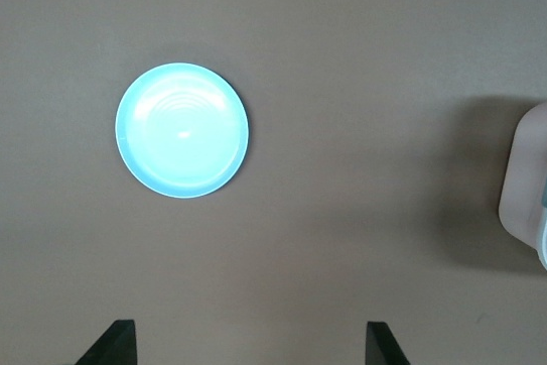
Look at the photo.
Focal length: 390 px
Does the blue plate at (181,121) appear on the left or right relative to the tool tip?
left

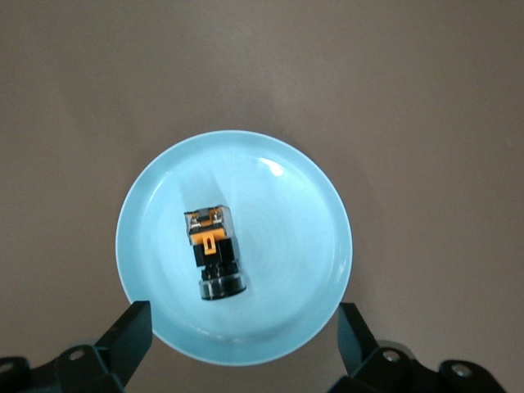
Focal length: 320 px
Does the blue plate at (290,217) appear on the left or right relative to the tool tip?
right

